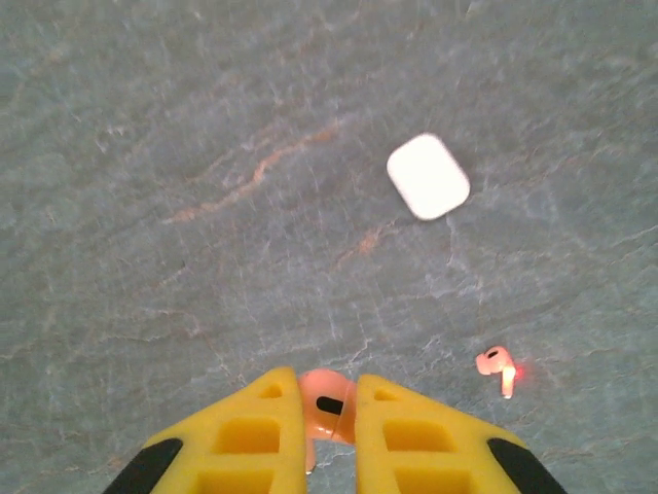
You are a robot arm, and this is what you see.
Measured from the camera, the closer of the counter near (154, 124) and the white case near (428, 175) is the white case.
Measured across, the white case near (428, 175) comes to 4.5 cm.
